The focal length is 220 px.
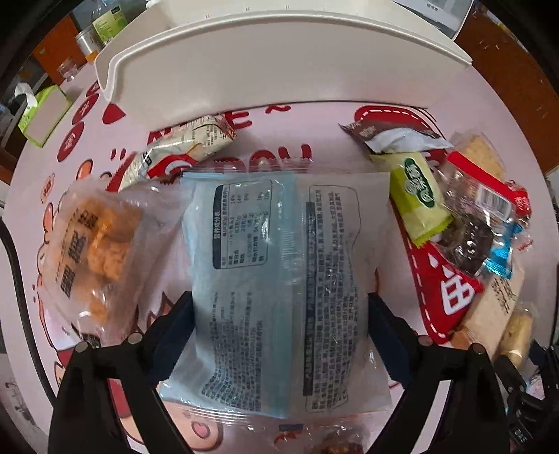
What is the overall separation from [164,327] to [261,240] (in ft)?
0.195

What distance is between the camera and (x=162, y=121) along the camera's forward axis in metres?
0.137

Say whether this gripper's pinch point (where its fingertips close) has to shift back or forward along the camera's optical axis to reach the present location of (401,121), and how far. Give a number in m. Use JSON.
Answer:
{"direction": "forward", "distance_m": 0.023}

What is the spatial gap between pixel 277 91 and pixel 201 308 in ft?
0.510

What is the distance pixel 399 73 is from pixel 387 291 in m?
0.169

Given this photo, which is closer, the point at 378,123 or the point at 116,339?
the point at 116,339

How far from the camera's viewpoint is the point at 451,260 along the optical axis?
108mm

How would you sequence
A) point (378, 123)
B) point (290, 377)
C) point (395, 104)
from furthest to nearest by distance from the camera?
point (395, 104) > point (378, 123) > point (290, 377)

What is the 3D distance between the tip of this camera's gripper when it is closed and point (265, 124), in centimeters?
12.2

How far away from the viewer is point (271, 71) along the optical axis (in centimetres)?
11.5

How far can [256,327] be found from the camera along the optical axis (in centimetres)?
9.0

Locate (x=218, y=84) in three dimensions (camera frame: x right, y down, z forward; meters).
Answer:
(-0.041, -0.106, 0.117)

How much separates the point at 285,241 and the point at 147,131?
0.164 meters

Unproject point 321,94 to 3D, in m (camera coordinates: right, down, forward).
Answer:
(0.035, -0.115, 0.144)

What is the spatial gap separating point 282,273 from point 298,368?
0.148 feet

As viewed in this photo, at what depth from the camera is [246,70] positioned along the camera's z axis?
11.0 cm

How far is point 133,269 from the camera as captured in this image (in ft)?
0.326

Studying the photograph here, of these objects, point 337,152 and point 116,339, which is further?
point 337,152

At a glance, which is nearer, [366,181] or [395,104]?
[366,181]

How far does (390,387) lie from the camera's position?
0.342ft

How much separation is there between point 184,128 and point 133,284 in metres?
0.099

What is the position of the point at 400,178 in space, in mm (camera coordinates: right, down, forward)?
(82, -39, 123)

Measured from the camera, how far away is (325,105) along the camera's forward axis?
0.155 m

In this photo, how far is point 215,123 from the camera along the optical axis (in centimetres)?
11.3

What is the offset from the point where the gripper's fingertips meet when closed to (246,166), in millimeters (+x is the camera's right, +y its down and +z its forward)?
(-21, -83, 10)

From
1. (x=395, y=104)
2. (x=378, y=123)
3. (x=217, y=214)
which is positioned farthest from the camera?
(x=395, y=104)

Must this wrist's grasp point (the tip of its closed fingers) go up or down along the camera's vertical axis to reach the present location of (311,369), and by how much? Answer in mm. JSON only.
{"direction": "down", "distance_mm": 26}
